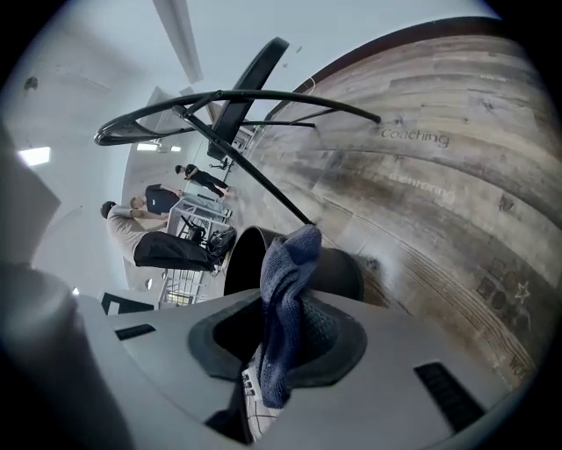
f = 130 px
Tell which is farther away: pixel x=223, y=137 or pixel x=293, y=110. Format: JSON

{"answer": "pixel x=293, y=110"}

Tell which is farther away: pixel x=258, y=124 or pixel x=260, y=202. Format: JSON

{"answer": "pixel x=260, y=202"}

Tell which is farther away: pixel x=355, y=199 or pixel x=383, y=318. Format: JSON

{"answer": "pixel x=355, y=199"}

